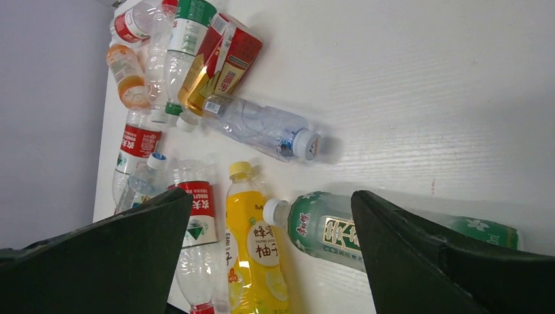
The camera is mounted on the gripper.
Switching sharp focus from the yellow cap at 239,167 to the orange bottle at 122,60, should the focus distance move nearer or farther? farther
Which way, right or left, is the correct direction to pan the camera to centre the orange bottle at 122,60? left
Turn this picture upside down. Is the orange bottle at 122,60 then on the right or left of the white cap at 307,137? right
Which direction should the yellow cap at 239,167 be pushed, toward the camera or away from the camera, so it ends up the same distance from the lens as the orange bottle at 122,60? away from the camera
